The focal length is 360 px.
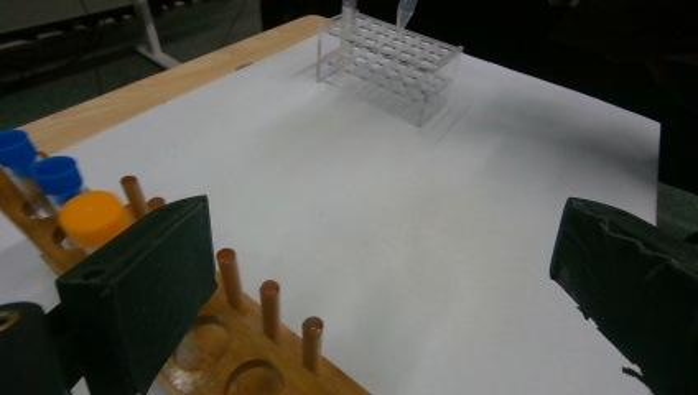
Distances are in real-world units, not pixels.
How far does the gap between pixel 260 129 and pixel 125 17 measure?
6.866 ft

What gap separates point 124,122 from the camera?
1.220 ft

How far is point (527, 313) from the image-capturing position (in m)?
0.263

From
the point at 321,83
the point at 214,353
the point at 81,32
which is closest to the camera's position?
the point at 214,353

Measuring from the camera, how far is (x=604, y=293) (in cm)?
7.1

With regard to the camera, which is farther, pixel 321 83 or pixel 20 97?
pixel 20 97

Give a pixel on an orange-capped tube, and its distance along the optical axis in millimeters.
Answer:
(96,218), 133 millimeters

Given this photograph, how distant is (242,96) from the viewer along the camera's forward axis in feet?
1.408

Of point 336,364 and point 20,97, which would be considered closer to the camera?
point 336,364

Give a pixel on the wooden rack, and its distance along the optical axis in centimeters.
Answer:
[247,346], 14.4 centimeters

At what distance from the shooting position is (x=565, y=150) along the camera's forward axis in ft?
1.370

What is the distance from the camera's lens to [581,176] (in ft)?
1.264

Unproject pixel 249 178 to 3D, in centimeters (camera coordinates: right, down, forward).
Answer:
(-9.2, -1.8, 33.3)

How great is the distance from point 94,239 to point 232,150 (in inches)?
9.22

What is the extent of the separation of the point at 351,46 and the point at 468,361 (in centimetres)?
35.2

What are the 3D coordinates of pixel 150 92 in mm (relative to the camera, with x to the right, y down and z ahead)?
(-250, -133, 450)

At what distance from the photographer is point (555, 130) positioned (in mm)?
446

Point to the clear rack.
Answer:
(392, 63)

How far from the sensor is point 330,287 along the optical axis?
0.262 m

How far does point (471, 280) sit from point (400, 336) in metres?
0.077
